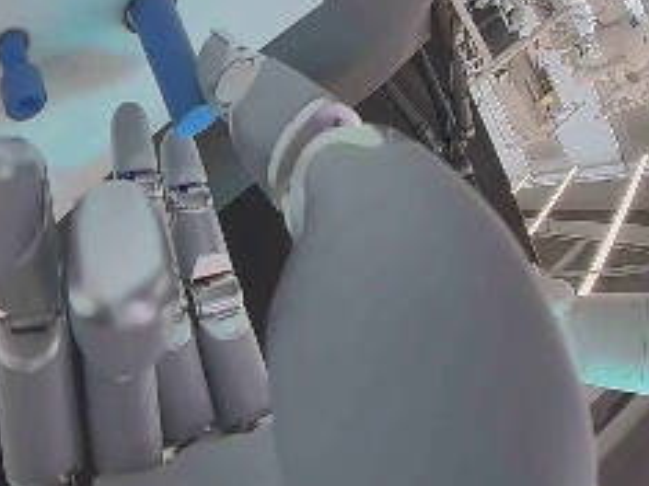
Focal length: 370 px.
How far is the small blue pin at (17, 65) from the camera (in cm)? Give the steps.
Real size: about 2.4 cm
Endpoints: (11, 28), (28, 121)
Size in the image = sqrt((28 - 11)^2 + (121 - 28)^2) = 95 px
Depth = focal length * real size / size in the image = 370 * 2.4 / 95 = 9.3 cm
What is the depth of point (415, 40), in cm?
50.4
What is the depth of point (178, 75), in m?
0.114
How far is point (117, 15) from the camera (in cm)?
11.9
